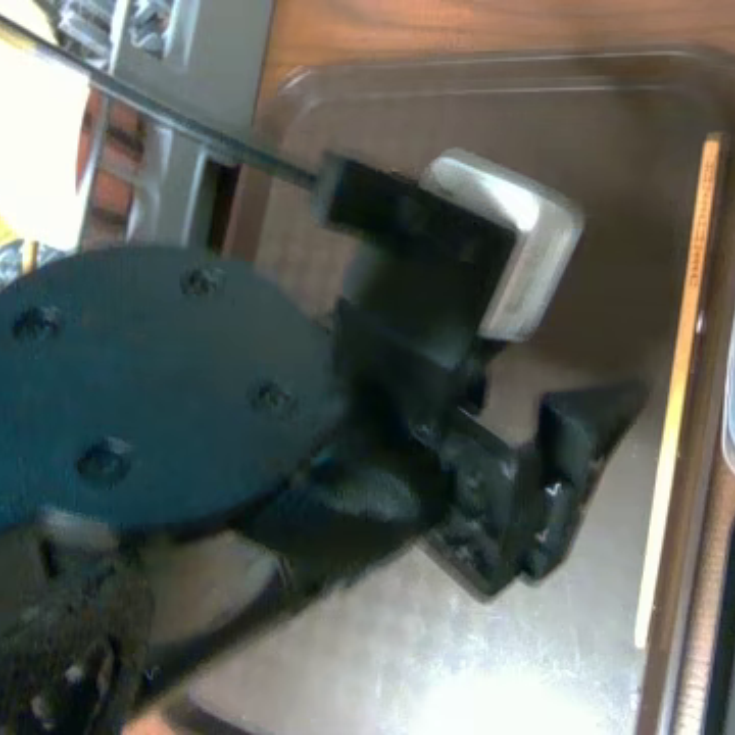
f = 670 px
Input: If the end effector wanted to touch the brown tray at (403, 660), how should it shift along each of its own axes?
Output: 3.4 cm to the left, 20.7 cm down, 17.3 cm forward
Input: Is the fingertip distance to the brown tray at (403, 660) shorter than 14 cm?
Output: nope
